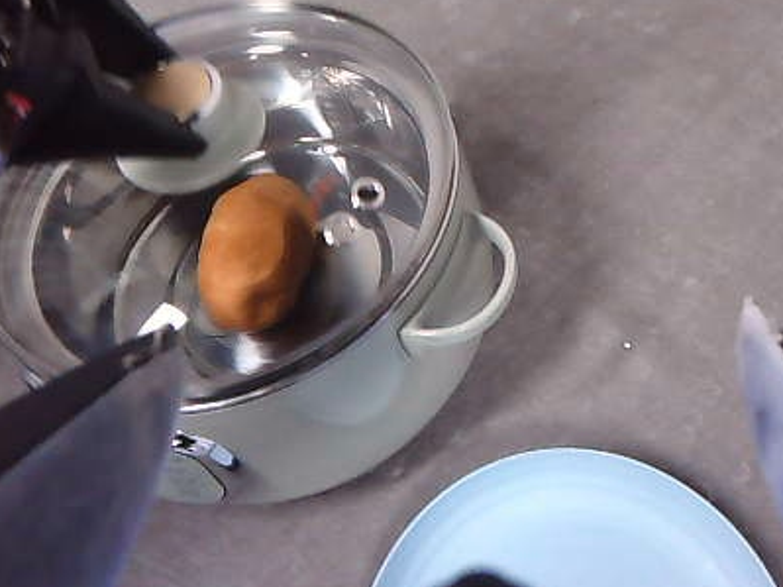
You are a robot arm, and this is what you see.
- Please report the distance between the lens and the potato at (256, 252). Give it in millimetres. Reply in plain English.
- The camera sees the potato at (256, 252) at a depth of 458 mm.
- From the jaws, how far left or right is the potato at (256, 252), in millimetres? Reply in plain English.
- The lateral move that lines the hand up with the potato at (256, 252) is 108 mm to the left.
